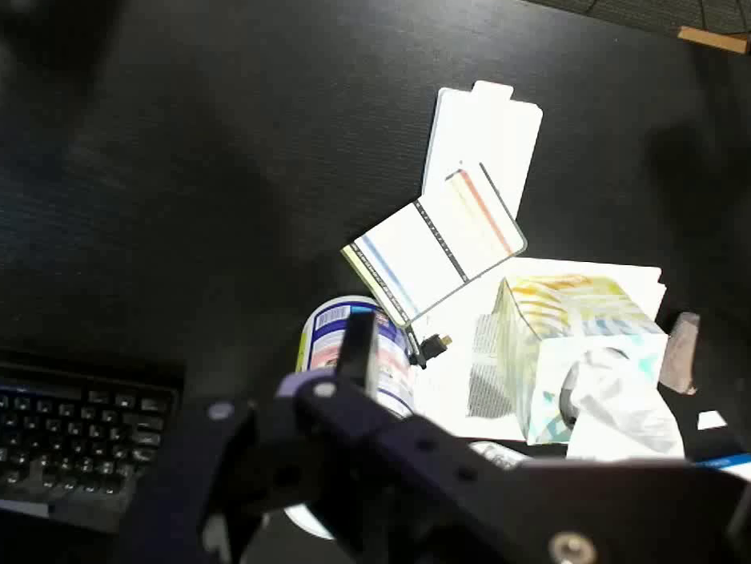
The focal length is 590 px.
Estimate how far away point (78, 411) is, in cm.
56.1
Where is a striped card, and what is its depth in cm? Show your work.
Location: (449, 236)
Opposite edges: (370, 288), (503, 202)
Span in pixels = sqrt((503 - 370)**2 + (288 - 202)**2) = 158 px
Real span ~ 14.9 cm
Distance = focal length * real span / span in pixels = 590 * 14.9 / 158 = 55.6 cm
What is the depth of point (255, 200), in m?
0.537
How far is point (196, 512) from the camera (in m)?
0.084
